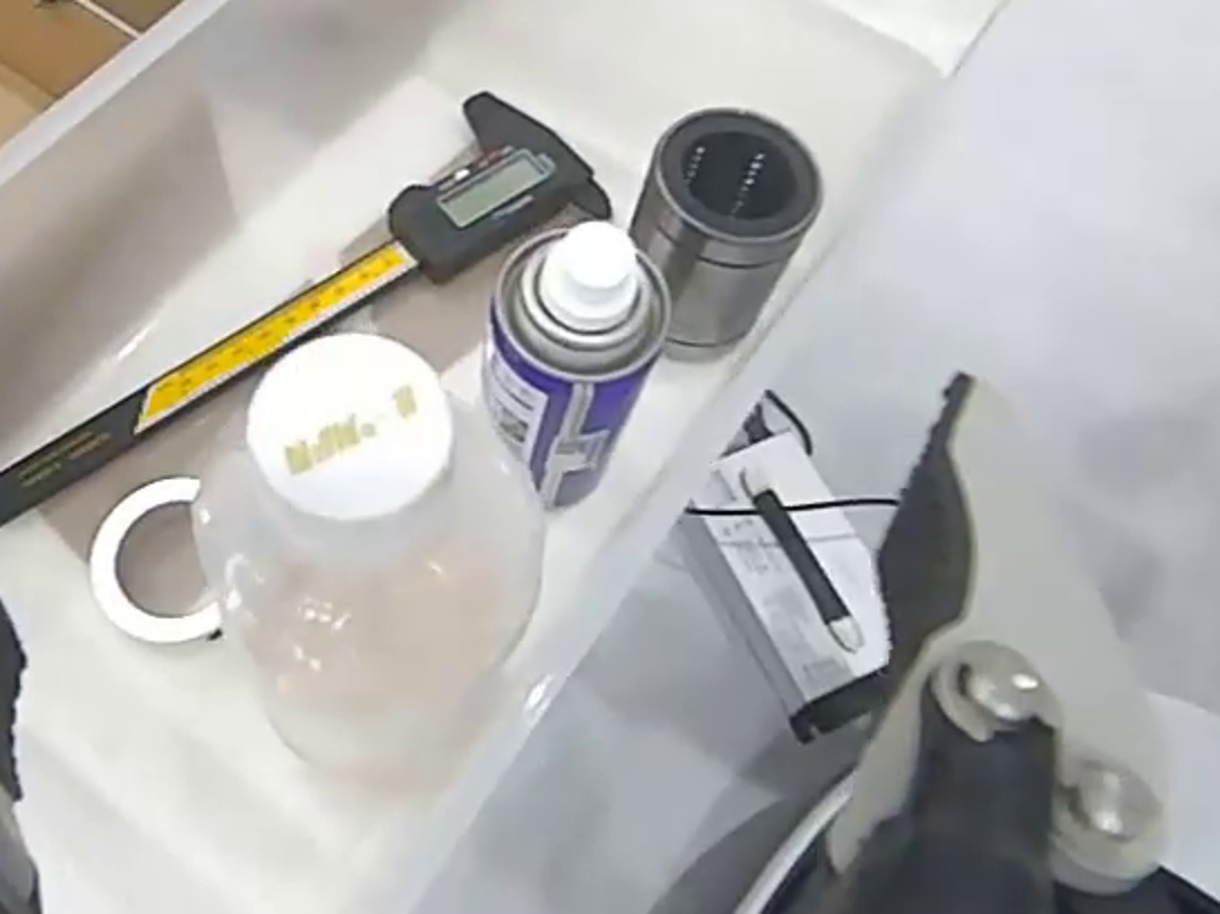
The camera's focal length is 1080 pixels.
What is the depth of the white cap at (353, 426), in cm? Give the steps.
Physical span ≈ 2.8 cm
Edges: (247, 426), (451, 426)
Span in the image = 451 − 247 = 204 px
Depth = focal length × physical span ÷ span in the image = 1080 × 2.8 ÷ 204 = 14.8 cm
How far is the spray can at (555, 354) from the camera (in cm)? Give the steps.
Physical span ≈ 4.1 cm
Edges: (491, 323), (639, 394)
Span in the image = √((639 − 491)² + (394 − 323)²) = 164 px
Depth = focal length × physical span ÷ span in the image = 1080 × 4.1 ÷ 164 = 27.0 cm
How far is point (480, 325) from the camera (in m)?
0.371
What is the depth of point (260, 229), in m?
0.390
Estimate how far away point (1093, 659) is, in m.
0.091
